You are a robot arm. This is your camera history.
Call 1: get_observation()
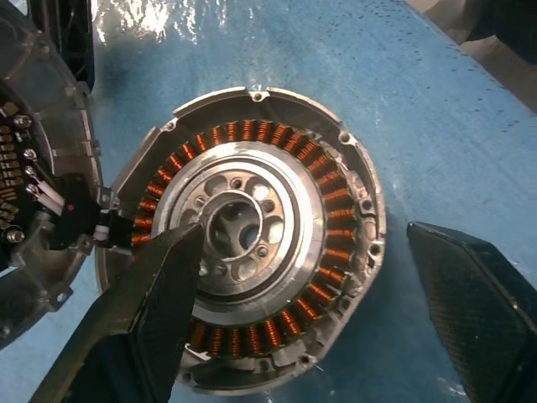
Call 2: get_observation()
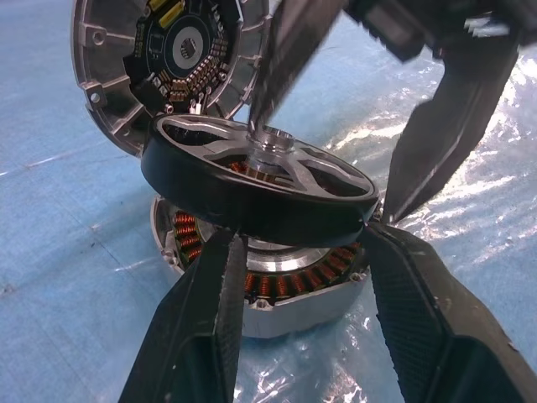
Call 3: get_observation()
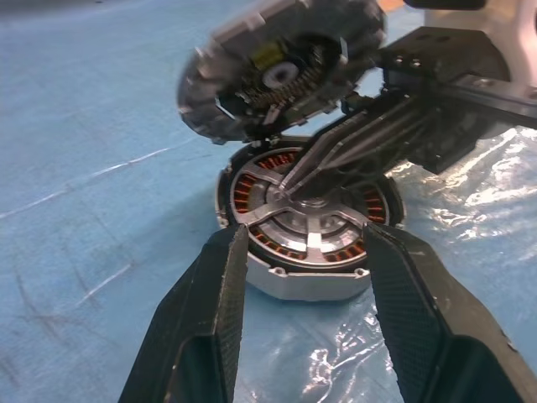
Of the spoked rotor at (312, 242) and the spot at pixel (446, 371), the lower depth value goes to the spot at pixel (446, 371).
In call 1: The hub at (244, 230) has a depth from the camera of 12cm.
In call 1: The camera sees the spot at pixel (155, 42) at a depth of 20cm.
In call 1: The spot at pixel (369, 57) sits 16cm from the camera.
